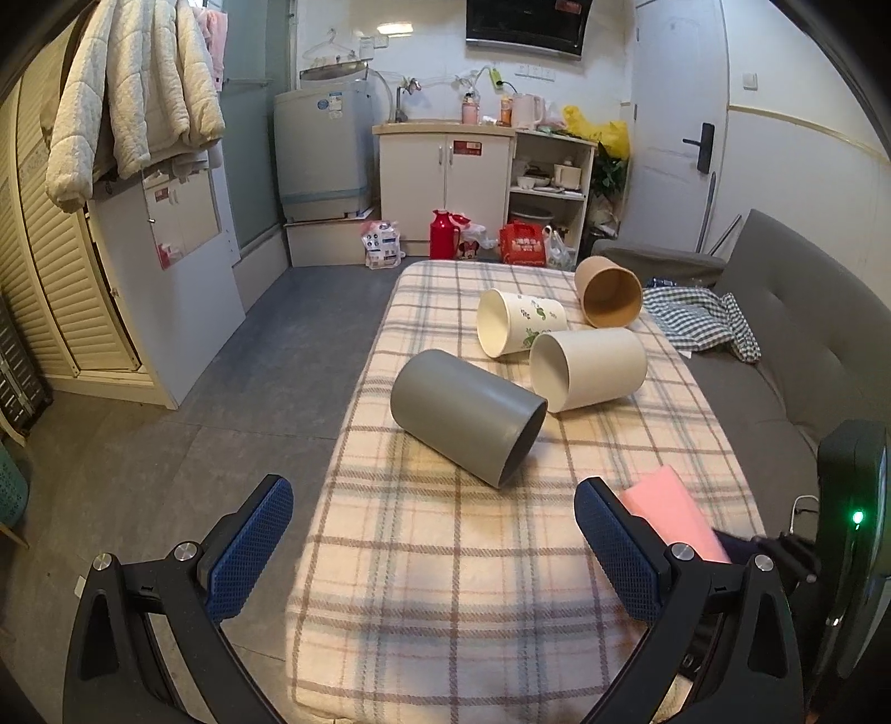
Farther one, the white cabinet or the grey cup at 465,426? I'd go with the white cabinet.
Farther one, the cream cup at 591,368 or the washing machine? I'd go with the washing machine.
Farther one, the brown paper cup at 607,293 or the checked cloth? I'd go with the checked cloth.
Report the longest visible dimension of the grey cup at 465,426. I need it in millimeters. I'd say 119 mm.
How far should the jaws open to grab the grey cup at 465,426, in millimeters? Looks like 66 mm.
